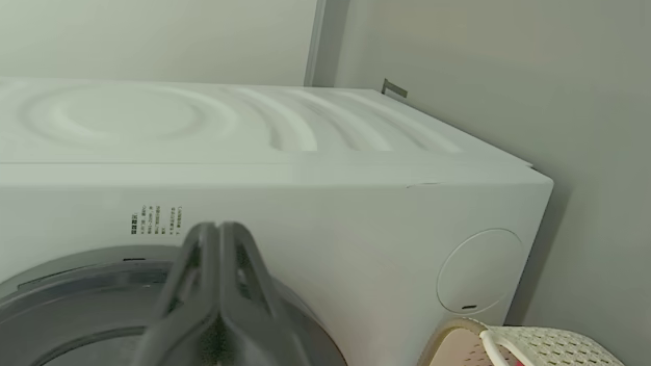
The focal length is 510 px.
> Estimate the camera's range to point (520, 239). Answer in millimeters.
541 millimetres
> How far is point (207, 27) from where the picture was taken? Answer in millimeters.
892 millimetres
> Give the depth of point (504, 342) relative to the camera. Answer in millimeters.
444 millimetres
> Give me the depth of point (413, 333). Answer in millimeters.
541 millimetres
> Of the two, point (268, 3) and point (519, 355), which one is farther back?
point (268, 3)
> From the viewpoint of this shot, is point (126, 193) under 800 millimetres away?
yes
> Please compute the straight-line distance between point (268, 3) and point (504, 342). Answer in millimeters.
698 millimetres
